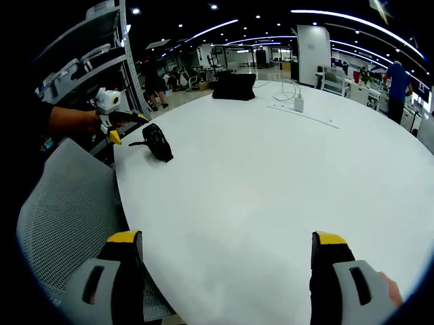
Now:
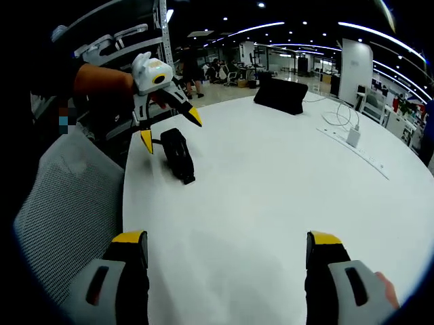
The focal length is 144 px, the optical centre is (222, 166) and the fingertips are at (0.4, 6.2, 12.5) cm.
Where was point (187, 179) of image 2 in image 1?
[167, 158]
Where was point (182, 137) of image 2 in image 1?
[159, 129]
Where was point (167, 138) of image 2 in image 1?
[148, 131]
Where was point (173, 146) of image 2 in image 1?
[154, 134]
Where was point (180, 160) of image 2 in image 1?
[161, 145]
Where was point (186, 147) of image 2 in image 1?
[163, 136]
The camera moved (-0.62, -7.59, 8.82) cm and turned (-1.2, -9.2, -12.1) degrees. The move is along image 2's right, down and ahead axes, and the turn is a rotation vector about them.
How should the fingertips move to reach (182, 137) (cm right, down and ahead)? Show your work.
Match in image 1: (159, 129)
Lens distortion: too large to triangulate
Estimated depth ≈ 27.5 cm
Right of the camera ≈ -8.0 cm
Down from the camera ≈ -5.8 cm
Offset = (right, down, depth) - fingertips = (-8.0, -5.8, 27.5) - (0.4, 6.2, 12.5) = (-8.4, -12.0, 15.0) cm
Is that point where the fingertips would close? no
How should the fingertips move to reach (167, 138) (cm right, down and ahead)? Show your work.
Match in image 1: (148, 131)
Lens distortion: too large to triangulate
Estimated depth ≈ 25.8 cm
Right of the camera ≈ -10.5 cm
Down from the camera ≈ -5.3 cm
Offset = (right, down, depth) - fingertips = (-10.5, -5.3, 25.8) - (0.4, 6.2, 12.5) = (-10.9, -11.5, 13.3) cm
Is that point where the fingertips would close? no
